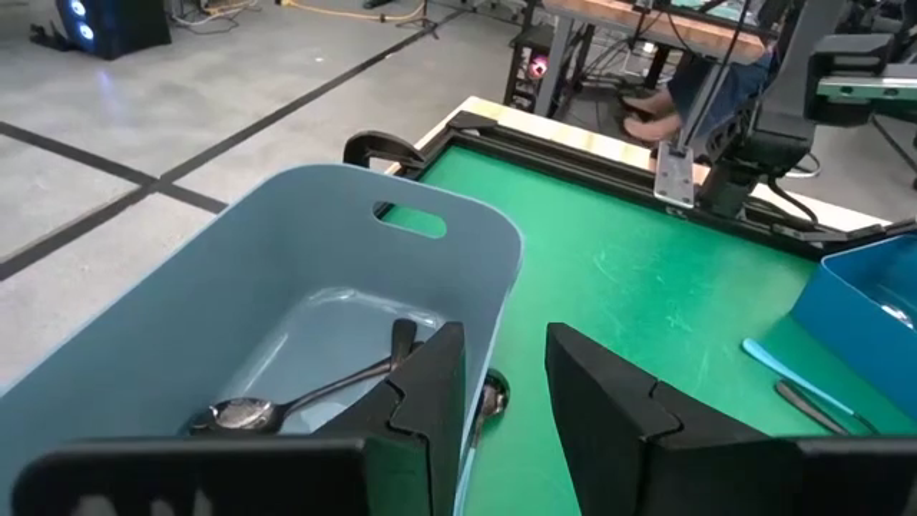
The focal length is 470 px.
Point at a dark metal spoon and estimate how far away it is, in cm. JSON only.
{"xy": [239, 416], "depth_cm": 28.7}
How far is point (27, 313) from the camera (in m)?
1.266
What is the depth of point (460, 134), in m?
0.643
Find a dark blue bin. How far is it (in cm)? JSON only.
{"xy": [848, 331], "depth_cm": 42.6}
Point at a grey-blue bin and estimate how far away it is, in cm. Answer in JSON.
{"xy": [262, 313], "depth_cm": 34.1}
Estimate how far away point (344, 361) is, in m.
0.351
